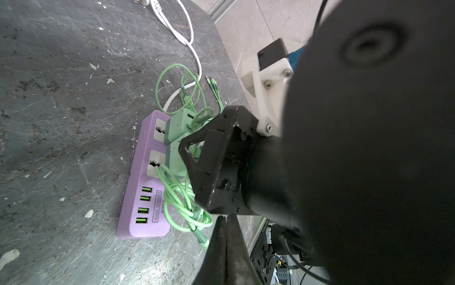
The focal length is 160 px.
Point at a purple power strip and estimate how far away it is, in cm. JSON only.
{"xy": [139, 224], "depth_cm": 17.3}
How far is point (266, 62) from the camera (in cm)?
14.6
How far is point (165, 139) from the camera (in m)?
0.234
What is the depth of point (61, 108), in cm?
18.0
